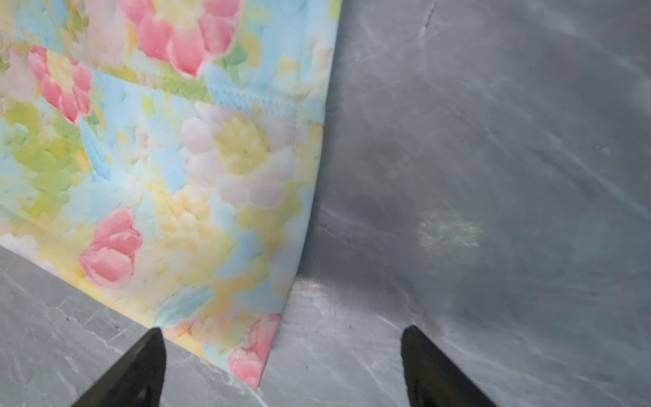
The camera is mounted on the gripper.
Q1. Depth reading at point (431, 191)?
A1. 12.8 centimetres

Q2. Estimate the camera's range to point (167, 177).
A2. 12.3 centimetres

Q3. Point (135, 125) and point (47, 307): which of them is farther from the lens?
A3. point (47, 307)

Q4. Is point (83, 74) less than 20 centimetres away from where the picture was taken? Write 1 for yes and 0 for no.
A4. 1

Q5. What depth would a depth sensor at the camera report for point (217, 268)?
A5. 13.1 centimetres

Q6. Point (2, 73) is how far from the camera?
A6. 12.1 centimetres

